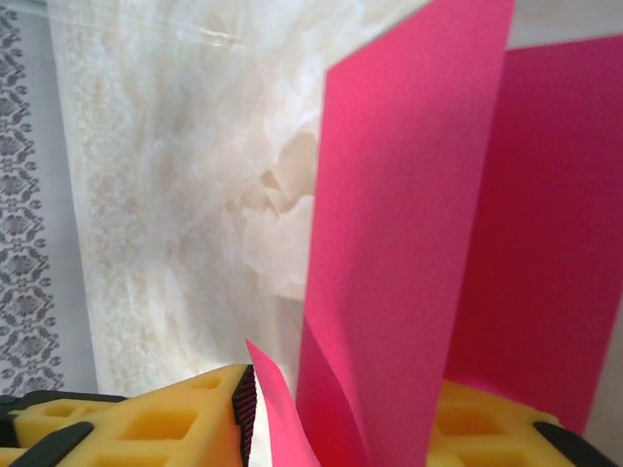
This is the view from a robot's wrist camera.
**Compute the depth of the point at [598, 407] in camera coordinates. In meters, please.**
Close to 0.079 m.

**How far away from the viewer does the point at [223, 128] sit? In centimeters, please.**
Depth: 19.0 cm.

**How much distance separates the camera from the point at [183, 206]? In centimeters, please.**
Estimated at 23.9 cm.

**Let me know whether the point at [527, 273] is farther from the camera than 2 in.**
Yes.

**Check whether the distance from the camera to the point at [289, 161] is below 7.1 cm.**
No.

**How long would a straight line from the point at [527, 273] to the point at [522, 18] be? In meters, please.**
That's roughly 0.056 m.

